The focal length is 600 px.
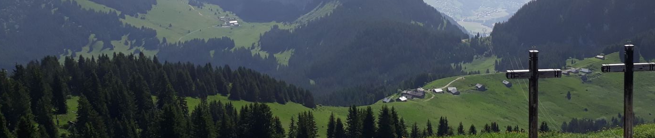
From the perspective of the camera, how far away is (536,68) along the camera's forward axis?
86.7 ft

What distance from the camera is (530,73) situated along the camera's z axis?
2666 cm

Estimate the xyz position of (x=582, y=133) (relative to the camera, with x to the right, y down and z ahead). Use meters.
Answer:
(14.57, 3.72, 33.43)

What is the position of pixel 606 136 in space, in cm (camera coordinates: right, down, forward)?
(1475, 357, 3086)

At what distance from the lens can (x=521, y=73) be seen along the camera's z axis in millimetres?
26344

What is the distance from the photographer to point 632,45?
26.2 metres

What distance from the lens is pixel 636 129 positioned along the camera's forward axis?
110 ft

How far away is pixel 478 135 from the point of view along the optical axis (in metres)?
34.3

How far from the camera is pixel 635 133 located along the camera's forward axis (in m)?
31.1

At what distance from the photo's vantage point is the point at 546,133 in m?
34.1

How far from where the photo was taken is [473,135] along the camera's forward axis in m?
35.3
